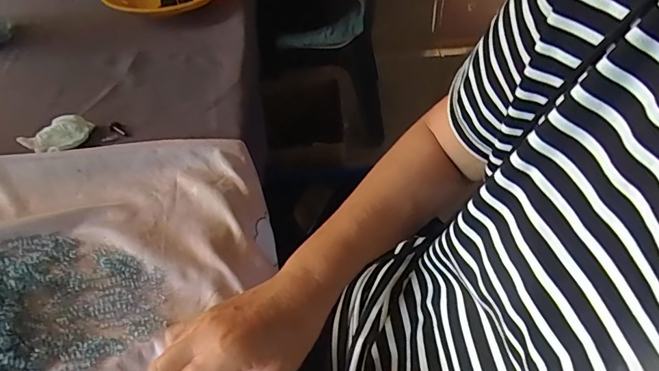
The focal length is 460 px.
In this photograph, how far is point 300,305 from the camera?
0.33m

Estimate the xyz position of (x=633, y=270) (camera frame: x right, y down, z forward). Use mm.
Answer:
(139, 39, 209)

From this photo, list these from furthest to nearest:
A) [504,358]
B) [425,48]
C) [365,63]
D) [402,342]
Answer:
[425,48] > [365,63] > [402,342] > [504,358]

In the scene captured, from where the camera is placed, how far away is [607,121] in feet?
0.71

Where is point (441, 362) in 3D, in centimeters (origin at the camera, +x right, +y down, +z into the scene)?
(8.1, 12.8, 33.0)

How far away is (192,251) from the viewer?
0.47m

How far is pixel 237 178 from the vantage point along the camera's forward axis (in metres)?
0.55

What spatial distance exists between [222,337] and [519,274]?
0.19m

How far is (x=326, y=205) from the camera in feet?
2.79

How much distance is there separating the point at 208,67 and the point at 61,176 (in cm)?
28.4

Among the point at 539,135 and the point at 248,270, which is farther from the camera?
the point at 248,270

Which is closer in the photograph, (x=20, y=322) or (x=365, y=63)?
(x=20, y=322)

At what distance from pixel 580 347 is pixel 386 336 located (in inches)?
6.75

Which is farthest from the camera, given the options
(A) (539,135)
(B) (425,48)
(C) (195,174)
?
(B) (425,48)

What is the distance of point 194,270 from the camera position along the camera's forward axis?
0.45 meters

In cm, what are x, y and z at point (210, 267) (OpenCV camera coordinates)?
(-11.9, 8.2, 45.8)

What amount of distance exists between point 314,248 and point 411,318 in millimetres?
97

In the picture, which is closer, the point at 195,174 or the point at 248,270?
the point at 248,270

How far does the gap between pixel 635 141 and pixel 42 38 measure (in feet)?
2.91

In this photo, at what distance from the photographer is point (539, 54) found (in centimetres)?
26.3

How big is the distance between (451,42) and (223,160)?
6.474 ft

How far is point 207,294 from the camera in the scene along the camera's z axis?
43.6cm

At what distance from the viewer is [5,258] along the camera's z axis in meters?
0.46
